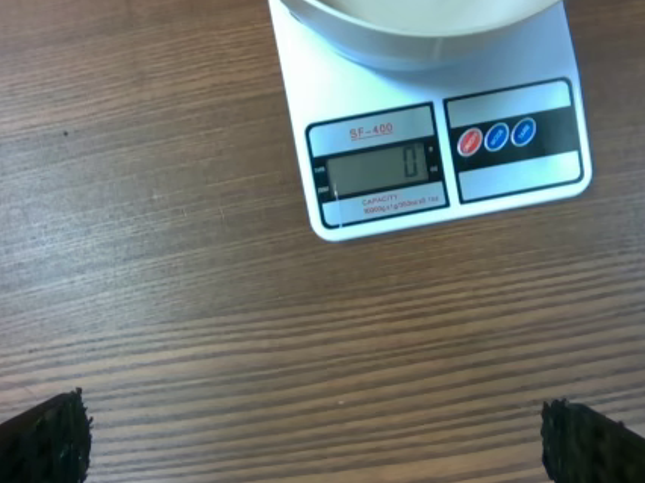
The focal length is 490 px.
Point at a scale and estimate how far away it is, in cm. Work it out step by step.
Pixel: (433, 146)
Edge pixels: (291, 117), (576, 65)
Size in pixels = sqrt((576 - 291)**2 + (117 - 65)**2) = 290 px
Real size ~ 15.1 cm
Depth = focal length * real size / size in pixels = 490 * 15.1 / 290 = 25.5 cm
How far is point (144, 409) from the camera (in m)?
0.272
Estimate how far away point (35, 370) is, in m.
0.274
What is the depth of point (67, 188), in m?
0.278
